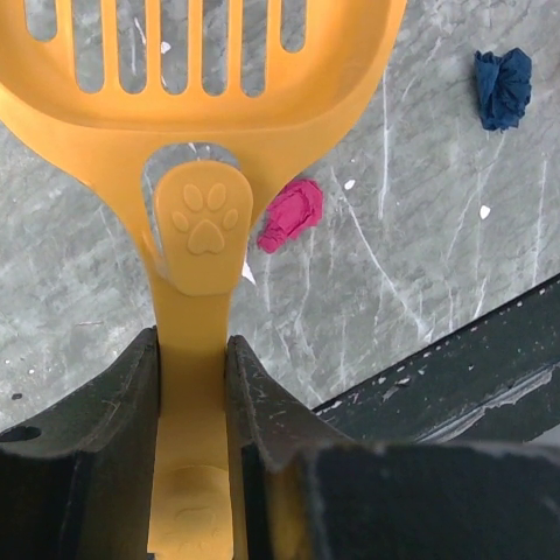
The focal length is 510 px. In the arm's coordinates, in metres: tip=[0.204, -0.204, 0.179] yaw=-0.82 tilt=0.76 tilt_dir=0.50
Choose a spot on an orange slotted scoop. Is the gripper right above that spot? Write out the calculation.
Orange slotted scoop: pixel (97, 133)
Spot straight below the gripper: (197, 342)
Error right in the image ≈ -0.027 m
Error up in the image ≈ 0.056 m
Image right, in the arm's axes = (cos(yaw), sin(yaw)) = (cos(-0.82), sin(-0.82)) = (0.682, -0.731)
Image up, in the arm's axes = (-sin(yaw), cos(yaw)) = (0.731, 0.682)
Move = error right · image right + error up · image up = -0.027 · (0.682, -0.731) + 0.056 · (0.731, 0.682) = (0.023, 0.058) m
Goal = tip + move = (0.204, -0.204) + (0.023, 0.058) = (0.227, -0.146) m
Length of the move = √(0.023² + 0.058²) = 0.062 m
Lined up (within 0.02 m)? 0.062 ≥ 0.02, so no
